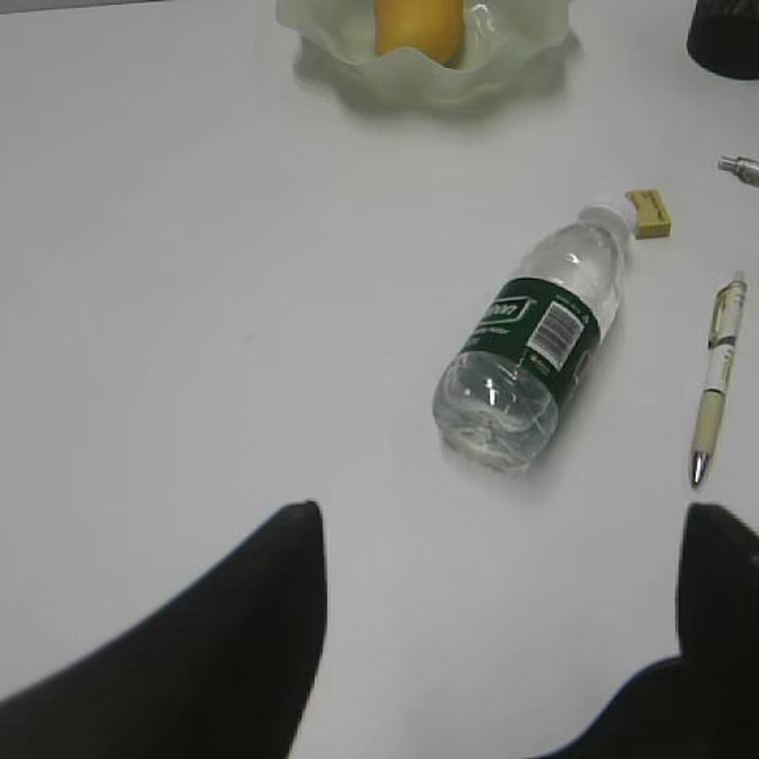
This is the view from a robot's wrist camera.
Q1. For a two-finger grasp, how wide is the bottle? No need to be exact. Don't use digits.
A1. five centimetres

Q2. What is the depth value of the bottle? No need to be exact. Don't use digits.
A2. thirty-five centimetres

